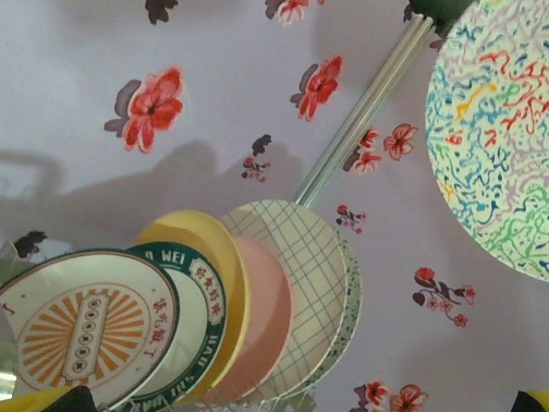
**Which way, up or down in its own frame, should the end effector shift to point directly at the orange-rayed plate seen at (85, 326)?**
Down

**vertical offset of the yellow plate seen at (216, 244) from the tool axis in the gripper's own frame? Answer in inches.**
5.4 inches down

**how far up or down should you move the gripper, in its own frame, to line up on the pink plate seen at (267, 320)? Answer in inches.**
8.9 inches down

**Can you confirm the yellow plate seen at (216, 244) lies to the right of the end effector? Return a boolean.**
False

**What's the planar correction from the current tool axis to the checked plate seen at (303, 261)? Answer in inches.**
0.1 inches to the left, 7.4 inches down

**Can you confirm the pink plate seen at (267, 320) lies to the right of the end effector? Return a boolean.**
False

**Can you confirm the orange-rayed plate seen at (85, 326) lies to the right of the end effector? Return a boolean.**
False

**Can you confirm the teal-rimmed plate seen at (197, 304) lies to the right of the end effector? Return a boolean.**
False

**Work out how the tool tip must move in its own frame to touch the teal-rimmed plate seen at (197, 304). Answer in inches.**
4.1 inches to the left, 7.2 inches down, 10.8 inches forward

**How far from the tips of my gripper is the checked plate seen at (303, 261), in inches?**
16.3 inches

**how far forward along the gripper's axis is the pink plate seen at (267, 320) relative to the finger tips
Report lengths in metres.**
0.304 metres

